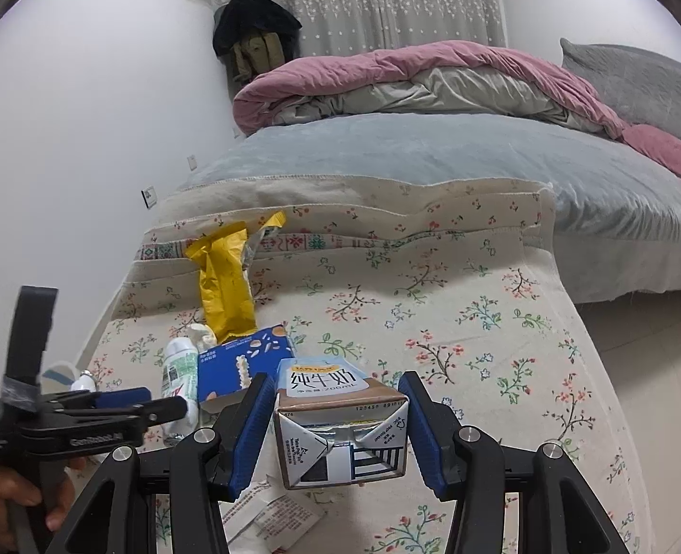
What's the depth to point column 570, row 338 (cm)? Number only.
22.7

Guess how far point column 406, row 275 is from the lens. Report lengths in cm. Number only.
33.1

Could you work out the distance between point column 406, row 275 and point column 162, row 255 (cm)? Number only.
29.3

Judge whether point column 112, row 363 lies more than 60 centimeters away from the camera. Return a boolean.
False

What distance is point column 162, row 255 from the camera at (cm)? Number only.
31.1

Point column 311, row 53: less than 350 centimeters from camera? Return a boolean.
True

